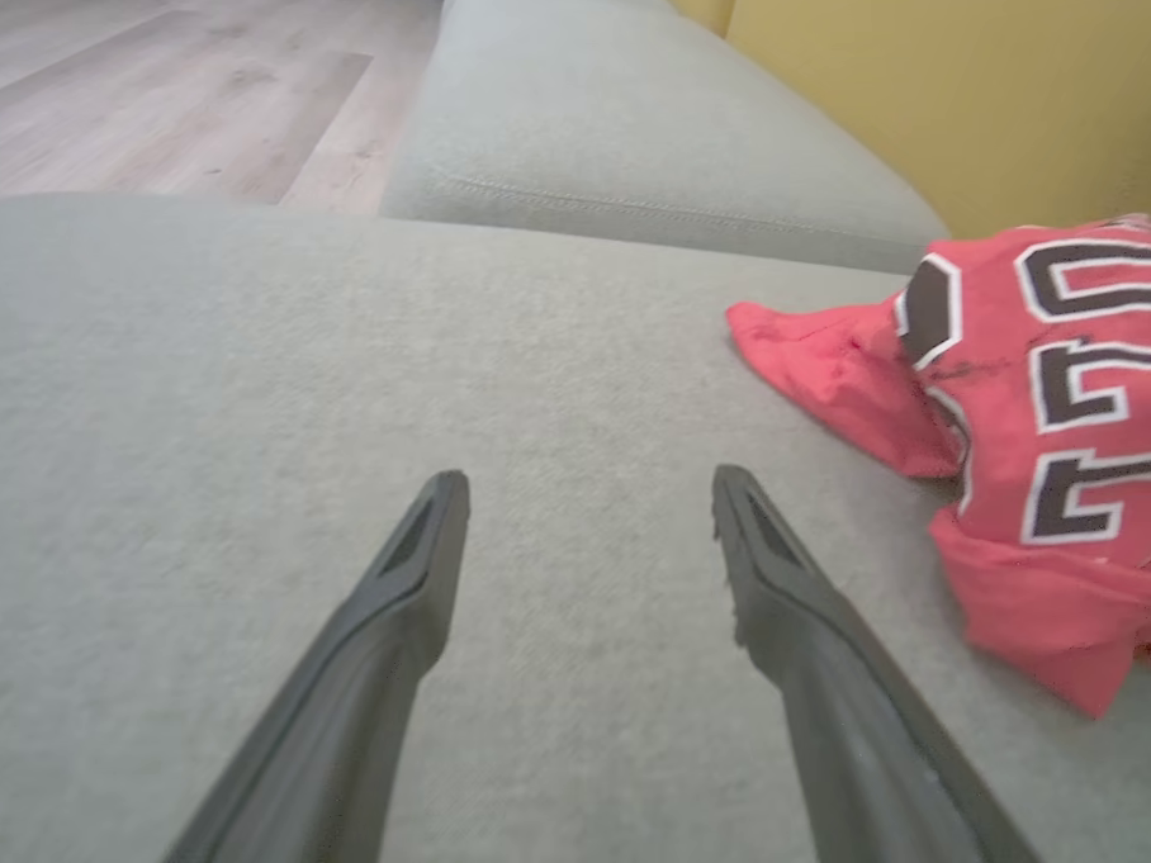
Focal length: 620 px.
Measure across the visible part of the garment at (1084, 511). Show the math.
Actual size ≈ 12.8 cm
Edge pixels: (1018, 227), (1123, 678)
Size in the image = √((1123 - 1018)² + (678 - 227)²) = 463 px
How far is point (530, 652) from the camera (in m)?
0.157
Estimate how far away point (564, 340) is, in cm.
25.9
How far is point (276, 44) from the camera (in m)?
1.923
